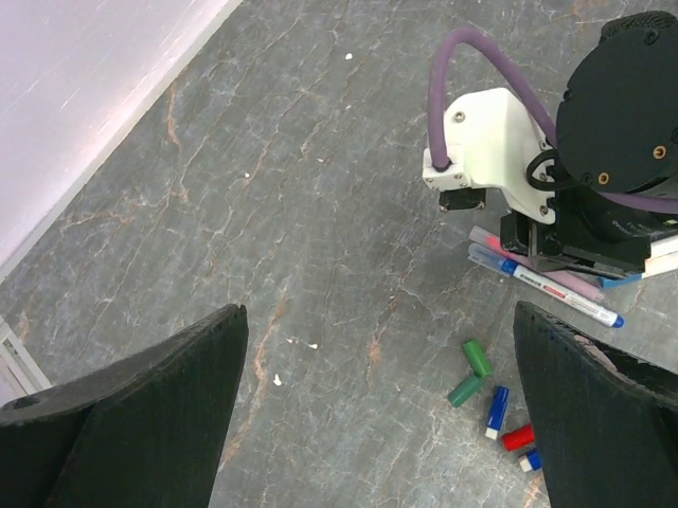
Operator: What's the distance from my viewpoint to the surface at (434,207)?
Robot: Roughly 41 cm from the viewpoint.
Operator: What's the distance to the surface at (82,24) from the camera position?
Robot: It's 45 cm away.
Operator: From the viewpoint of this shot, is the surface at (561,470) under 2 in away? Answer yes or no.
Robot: no
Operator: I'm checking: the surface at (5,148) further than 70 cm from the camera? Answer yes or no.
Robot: no
